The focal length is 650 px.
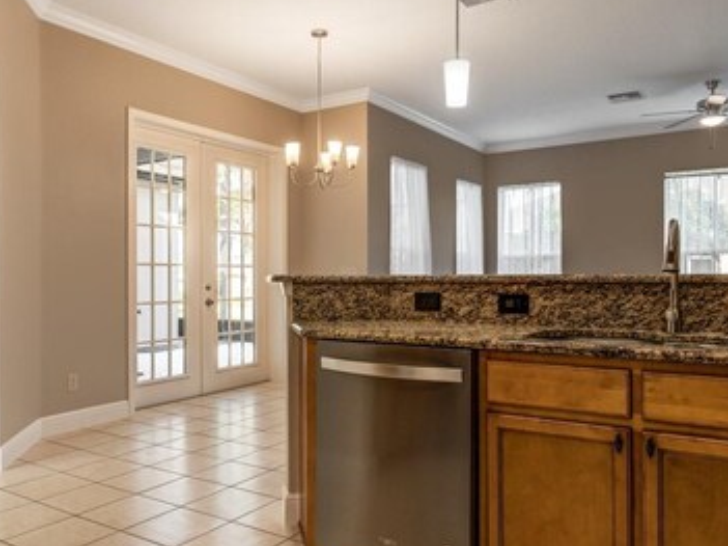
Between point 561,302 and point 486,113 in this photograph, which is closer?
point 561,302

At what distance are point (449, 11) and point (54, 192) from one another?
296 cm

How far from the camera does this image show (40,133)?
411 cm

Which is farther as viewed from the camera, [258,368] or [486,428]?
[258,368]

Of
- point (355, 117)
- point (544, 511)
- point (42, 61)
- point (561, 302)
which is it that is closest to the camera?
point (544, 511)

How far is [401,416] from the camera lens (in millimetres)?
2266

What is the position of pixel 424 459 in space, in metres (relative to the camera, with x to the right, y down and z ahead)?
(0.20, 0.61, 2.24)

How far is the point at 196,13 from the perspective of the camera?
4.29 metres

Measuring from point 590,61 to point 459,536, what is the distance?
181 inches

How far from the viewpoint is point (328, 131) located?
6.57 metres

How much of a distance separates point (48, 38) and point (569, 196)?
674cm

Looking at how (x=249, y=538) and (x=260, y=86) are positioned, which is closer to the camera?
(x=249, y=538)

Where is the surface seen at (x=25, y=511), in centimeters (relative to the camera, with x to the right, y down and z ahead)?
(-160, 112, 312)

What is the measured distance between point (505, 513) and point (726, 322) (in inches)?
39.0

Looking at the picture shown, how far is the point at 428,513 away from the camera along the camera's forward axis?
2251mm

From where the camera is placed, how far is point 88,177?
14.7ft

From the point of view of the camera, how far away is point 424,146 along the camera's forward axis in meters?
7.57

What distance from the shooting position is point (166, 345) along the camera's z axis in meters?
5.35

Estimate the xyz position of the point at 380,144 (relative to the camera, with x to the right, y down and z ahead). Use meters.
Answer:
(0.17, -1.34, 6.60)

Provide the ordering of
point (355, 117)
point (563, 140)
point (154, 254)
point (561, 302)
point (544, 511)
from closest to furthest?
point (544, 511) → point (561, 302) → point (154, 254) → point (355, 117) → point (563, 140)

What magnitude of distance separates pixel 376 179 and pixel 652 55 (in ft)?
8.87

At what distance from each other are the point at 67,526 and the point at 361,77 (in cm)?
437

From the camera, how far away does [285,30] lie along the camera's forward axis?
4634 mm
